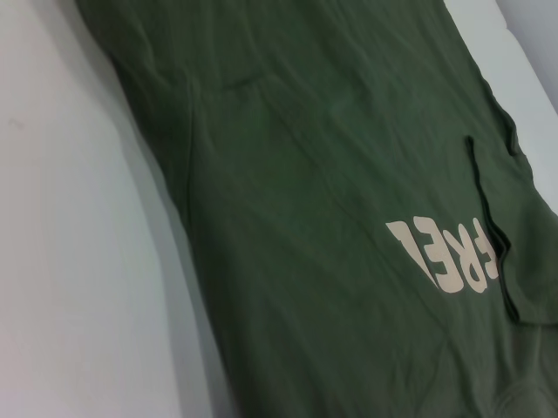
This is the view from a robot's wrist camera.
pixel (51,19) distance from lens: 8.5 in
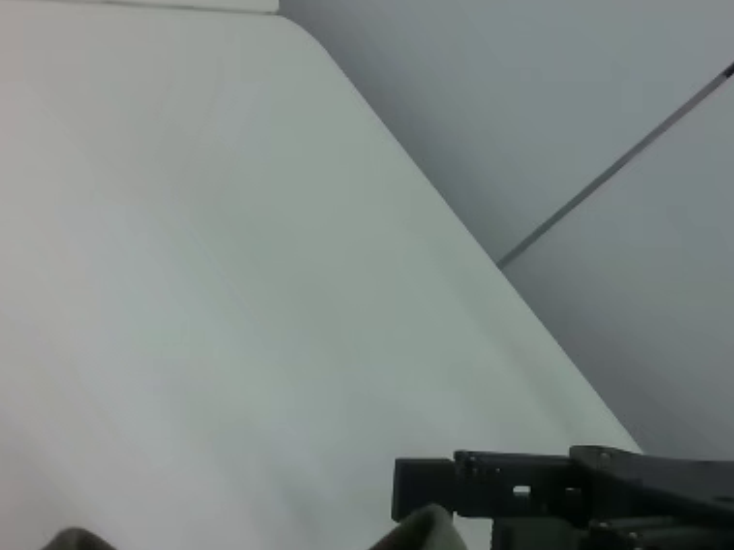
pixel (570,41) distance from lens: 28.0 in
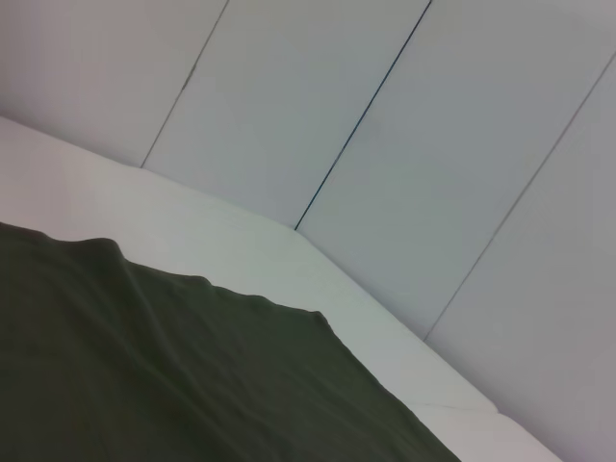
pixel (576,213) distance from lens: 36.3 in
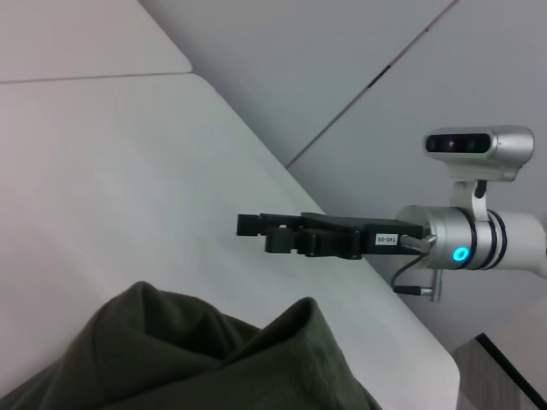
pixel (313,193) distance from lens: 33.3 in
